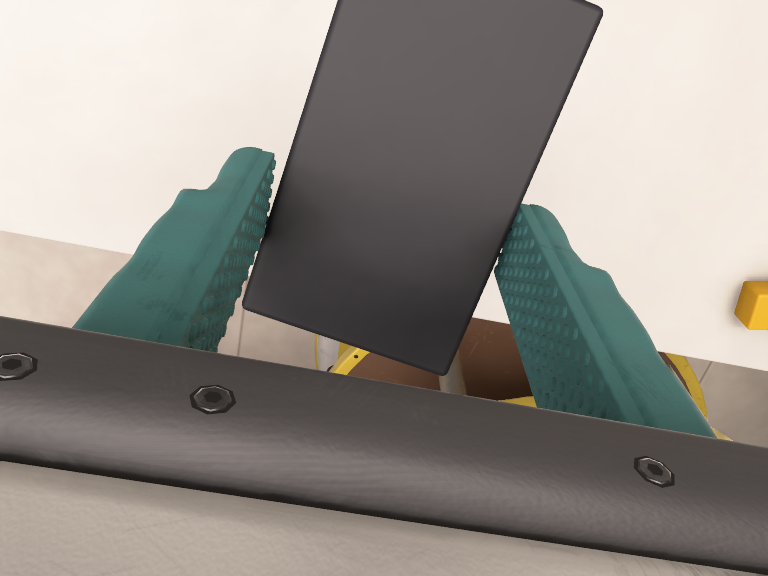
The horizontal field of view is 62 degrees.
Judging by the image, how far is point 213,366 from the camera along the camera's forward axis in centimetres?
7.3

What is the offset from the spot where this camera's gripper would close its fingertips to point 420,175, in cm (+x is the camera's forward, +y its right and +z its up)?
(-1.1, 0.8, 1.0)

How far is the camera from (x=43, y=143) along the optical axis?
397mm

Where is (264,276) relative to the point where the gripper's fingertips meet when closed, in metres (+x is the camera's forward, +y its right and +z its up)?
(-0.002, -0.036, -0.018)

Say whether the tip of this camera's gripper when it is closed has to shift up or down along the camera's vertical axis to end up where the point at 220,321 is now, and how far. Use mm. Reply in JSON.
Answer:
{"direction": "down", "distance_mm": 28}

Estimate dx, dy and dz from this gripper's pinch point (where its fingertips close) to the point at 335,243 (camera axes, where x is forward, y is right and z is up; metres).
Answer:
(-0.005, -0.015, -0.008)

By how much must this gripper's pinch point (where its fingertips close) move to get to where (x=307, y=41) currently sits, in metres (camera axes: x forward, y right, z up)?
(0.183, -0.046, 0.121)

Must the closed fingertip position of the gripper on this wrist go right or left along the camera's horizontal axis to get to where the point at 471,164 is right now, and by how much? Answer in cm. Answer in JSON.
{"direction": "right", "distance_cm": 2.2}

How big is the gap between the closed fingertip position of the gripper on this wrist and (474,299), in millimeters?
34

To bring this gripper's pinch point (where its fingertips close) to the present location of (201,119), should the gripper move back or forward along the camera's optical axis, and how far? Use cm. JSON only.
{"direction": "forward", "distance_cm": 20.5}

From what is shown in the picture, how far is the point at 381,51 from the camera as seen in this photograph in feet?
0.54

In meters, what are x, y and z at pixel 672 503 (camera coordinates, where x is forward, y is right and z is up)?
(0.069, 0.031, -0.023)

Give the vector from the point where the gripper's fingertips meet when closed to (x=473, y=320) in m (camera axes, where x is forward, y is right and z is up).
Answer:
(0.624, 0.112, -0.062)

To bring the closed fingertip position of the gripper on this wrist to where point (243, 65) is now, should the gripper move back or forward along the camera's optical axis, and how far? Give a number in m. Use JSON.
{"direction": "forward", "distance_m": 0.190}

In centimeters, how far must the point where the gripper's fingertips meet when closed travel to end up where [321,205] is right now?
2.1

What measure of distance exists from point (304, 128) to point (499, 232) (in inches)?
2.38

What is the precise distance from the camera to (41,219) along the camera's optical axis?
16.59 inches

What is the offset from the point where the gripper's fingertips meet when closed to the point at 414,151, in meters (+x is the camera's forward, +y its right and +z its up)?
(-0.013, 0.007, 0.016)

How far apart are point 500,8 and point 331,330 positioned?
9.8 centimetres

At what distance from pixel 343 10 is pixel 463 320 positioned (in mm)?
90
